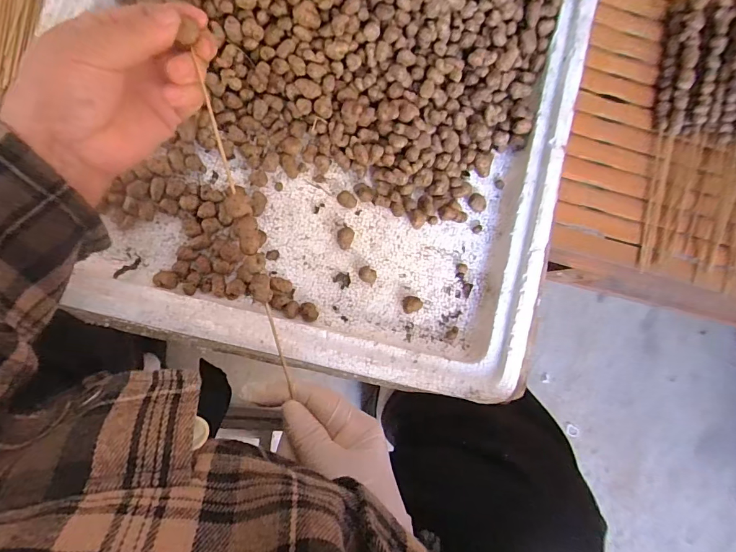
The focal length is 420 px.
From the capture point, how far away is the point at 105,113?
0.227m

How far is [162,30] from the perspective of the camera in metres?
0.226

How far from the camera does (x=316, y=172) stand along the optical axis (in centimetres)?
37.4

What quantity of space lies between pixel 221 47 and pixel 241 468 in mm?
328

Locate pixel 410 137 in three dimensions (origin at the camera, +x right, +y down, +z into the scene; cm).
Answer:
(3.7, -12.0, 36.0)

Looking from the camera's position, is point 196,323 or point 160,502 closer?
point 160,502

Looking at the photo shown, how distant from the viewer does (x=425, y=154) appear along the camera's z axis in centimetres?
37.2

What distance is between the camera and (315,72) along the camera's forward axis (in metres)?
0.349

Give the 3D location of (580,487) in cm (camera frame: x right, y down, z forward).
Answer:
(17.1, 17.0, 33.4)

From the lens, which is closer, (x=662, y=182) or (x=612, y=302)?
(x=662, y=182)

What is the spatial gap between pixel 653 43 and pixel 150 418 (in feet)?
1.872

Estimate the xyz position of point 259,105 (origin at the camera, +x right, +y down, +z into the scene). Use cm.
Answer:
(-9.3, -14.7, 35.8)

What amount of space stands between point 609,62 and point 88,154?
19.39 inches

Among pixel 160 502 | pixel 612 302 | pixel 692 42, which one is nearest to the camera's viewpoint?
pixel 160 502

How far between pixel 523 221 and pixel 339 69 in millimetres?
207

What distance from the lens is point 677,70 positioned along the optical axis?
42.8 centimetres

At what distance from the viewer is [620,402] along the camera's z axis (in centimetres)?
83.4

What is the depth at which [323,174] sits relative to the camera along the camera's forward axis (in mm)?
374

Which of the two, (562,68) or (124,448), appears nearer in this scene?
(124,448)

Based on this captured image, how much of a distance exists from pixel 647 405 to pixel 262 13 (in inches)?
36.87

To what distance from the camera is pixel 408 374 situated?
0.343m

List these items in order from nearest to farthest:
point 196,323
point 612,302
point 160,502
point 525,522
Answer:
point 160,502 → point 196,323 → point 525,522 → point 612,302

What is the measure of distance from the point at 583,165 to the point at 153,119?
39.7 cm
